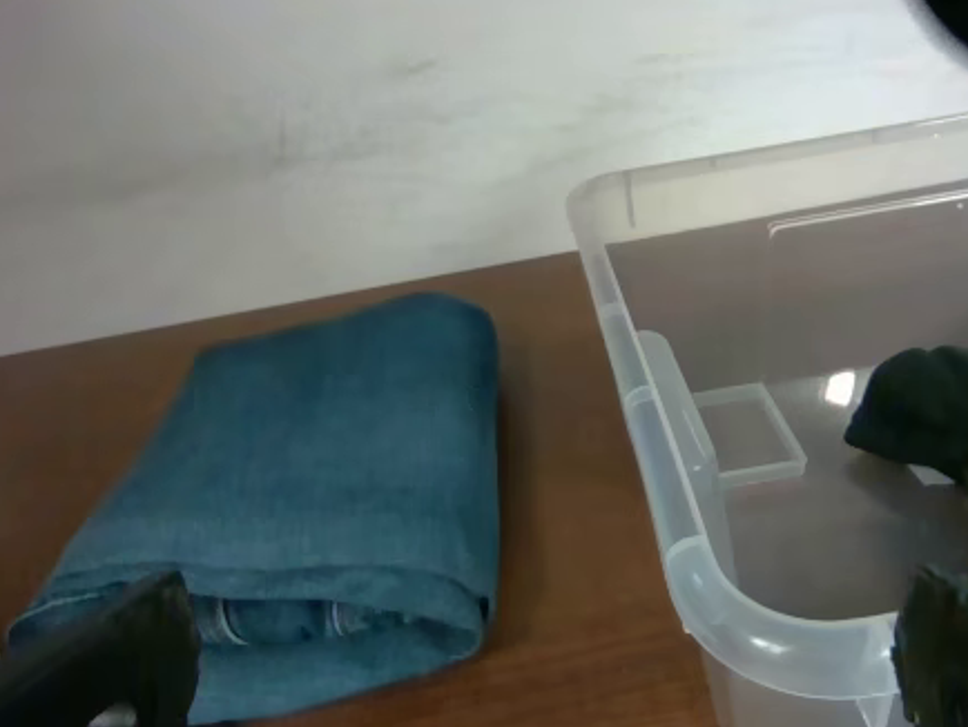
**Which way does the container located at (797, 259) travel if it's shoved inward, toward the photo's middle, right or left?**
left

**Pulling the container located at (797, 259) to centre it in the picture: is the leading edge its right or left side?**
left

